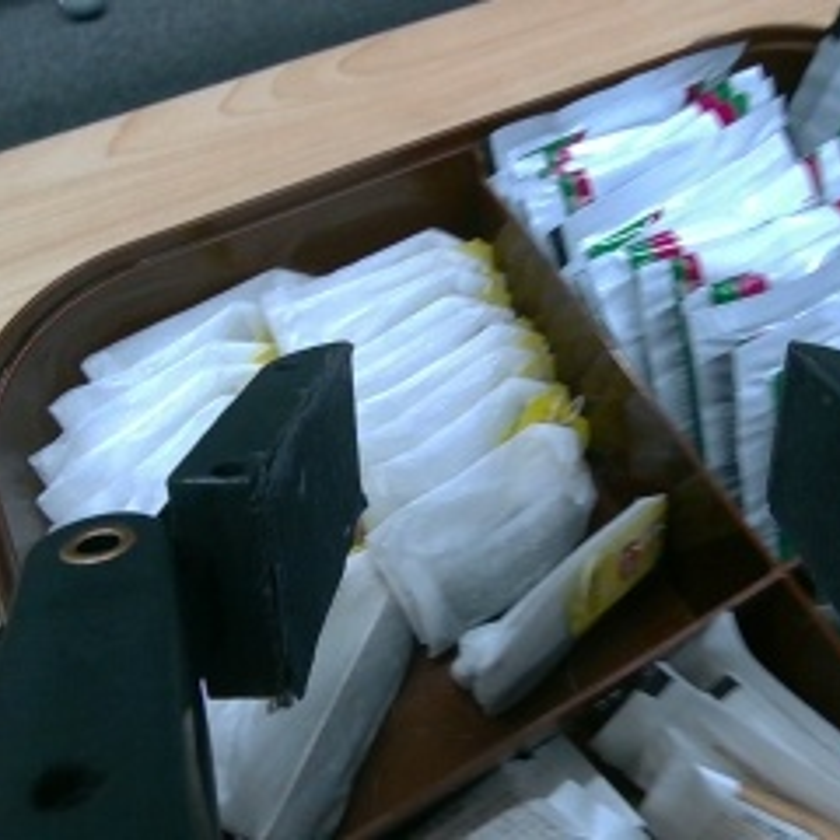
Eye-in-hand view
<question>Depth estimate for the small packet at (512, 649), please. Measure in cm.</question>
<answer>15.2</answer>
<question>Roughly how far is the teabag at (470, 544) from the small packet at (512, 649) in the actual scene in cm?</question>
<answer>2.9</answer>
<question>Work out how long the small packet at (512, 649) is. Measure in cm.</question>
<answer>5.9</answer>
